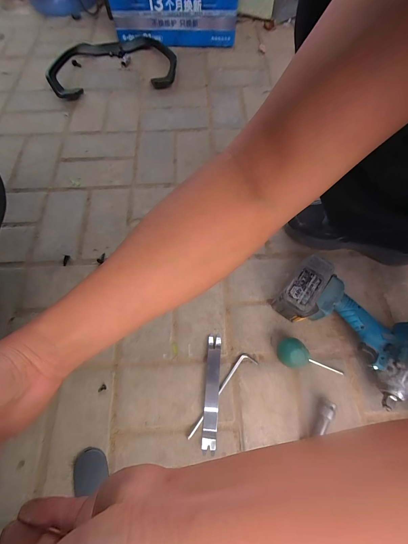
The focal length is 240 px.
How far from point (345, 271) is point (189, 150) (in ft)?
1.589

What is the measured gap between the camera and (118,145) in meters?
0.636

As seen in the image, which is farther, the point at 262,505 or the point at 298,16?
the point at 298,16

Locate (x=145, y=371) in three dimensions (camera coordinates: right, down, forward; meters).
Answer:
(-0.099, 0.170, 0.413)

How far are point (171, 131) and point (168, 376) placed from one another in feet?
2.052

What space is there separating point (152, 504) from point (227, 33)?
3.682 ft

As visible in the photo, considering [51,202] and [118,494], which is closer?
[118,494]

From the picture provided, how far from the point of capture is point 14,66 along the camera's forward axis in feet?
2.633

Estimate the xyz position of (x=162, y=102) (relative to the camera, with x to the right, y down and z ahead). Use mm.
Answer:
(-121, -490, 699)

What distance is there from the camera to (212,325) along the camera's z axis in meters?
0.445

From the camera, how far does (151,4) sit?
2.292 feet

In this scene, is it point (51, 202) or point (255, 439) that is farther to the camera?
point (51, 202)

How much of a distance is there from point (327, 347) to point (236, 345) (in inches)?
6.38

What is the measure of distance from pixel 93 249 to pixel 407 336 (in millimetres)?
588

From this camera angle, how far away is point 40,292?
1.539 ft

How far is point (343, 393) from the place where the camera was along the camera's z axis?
39.8cm

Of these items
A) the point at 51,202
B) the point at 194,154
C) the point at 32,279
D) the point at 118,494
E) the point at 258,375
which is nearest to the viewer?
the point at 118,494

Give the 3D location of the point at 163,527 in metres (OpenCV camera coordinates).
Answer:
(-0.020, 0.124, 0.118)

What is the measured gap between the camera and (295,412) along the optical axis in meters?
0.386

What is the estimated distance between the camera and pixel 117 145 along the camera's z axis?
636 mm

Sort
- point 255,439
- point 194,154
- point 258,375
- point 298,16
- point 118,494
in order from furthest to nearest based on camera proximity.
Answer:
point 194,154
point 258,375
point 255,439
point 298,16
point 118,494

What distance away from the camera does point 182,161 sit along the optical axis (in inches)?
24.78

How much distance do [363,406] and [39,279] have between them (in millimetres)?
621
